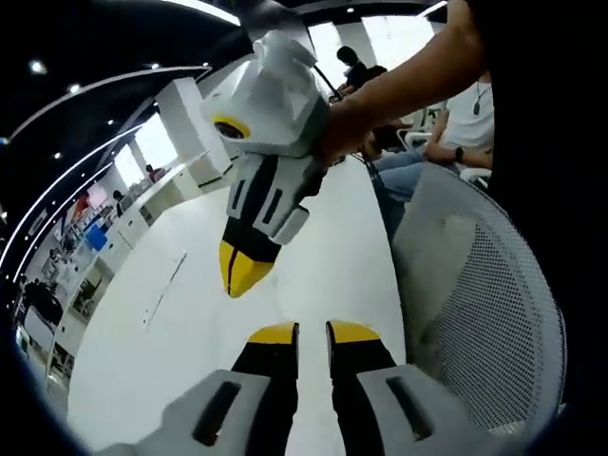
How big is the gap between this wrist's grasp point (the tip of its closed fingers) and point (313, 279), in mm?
236

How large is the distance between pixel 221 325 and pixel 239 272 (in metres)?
0.251

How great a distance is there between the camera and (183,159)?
3745 mm

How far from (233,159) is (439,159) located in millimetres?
4959

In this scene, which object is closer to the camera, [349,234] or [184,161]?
[349,234]

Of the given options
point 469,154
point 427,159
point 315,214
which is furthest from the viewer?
point 427,159

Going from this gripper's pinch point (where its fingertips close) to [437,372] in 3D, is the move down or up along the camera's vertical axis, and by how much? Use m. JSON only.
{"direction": "down", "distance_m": 0.128}

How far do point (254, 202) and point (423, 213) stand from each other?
0.253 meters

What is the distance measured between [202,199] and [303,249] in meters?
0.744

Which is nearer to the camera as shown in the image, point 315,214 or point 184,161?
point 315,214

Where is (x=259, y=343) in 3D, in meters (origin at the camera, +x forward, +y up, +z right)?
(0.082, -0.054, -0.023)

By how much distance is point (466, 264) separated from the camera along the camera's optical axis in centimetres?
18.0

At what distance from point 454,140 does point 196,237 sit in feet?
3.861

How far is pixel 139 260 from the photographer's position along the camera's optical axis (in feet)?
2.173

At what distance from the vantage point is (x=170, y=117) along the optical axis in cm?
313.5

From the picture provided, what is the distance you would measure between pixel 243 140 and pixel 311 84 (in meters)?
0.060

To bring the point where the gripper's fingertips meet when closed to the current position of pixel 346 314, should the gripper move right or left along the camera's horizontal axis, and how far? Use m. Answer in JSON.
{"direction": "right", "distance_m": 0.060}

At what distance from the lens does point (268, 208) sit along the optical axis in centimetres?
14.8

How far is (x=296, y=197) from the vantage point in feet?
0.462

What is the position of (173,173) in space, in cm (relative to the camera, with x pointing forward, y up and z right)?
(278.4, 94.6, -232.5)

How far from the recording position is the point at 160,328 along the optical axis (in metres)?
0.345

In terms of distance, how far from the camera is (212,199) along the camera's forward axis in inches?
33.99

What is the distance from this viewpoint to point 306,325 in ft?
0.953

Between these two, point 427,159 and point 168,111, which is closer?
point 427,159

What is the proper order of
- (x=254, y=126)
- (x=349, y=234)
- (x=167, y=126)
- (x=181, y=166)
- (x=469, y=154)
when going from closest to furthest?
(x=254, y=126)
(x=349, y=234)
(x=469, y=154)
(x=181, y=166)
(x=167, y=126)

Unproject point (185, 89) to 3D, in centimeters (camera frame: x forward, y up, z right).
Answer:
(294.3, 299.7, -266.4)

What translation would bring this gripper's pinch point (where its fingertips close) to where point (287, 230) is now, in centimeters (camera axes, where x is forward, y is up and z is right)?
(2.3, 4.9, -1.3)
